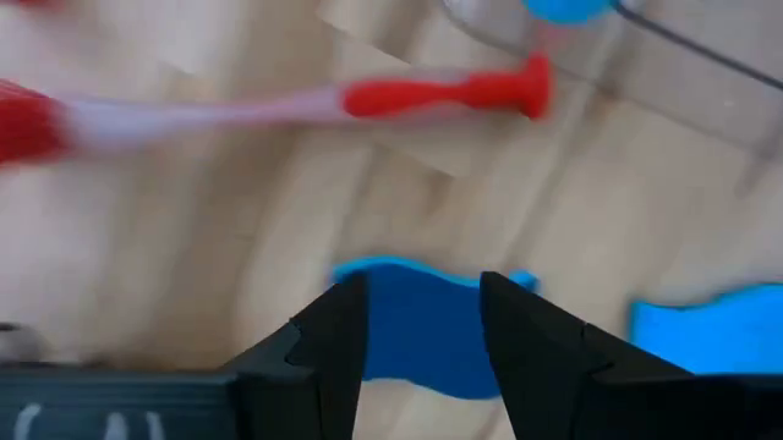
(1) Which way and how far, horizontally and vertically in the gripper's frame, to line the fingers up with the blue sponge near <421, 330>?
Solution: The sideways and vertical offset from the gripper's axis to the blue sponge near <421, 330> is 0.4 cm to the right and 7.1 cm down.
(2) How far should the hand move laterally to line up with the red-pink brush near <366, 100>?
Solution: Roughly 2.3 cm to the left for the red-pink brush near <366, 100>.
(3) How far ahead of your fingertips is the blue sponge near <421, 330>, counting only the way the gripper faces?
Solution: Looks like 8.4 cm.
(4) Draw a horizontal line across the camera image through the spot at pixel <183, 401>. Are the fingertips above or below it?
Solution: The fingertips appear above the spot at pixel <183, 401> in the camera image.
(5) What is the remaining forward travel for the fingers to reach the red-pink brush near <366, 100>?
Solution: I'd say 9.3 cm.
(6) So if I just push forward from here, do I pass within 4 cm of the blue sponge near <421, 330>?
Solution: No.
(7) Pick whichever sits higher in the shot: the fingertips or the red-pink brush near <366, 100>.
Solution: In the shot, the red-pink brush near <366, 100> appears higher than the fingertips.
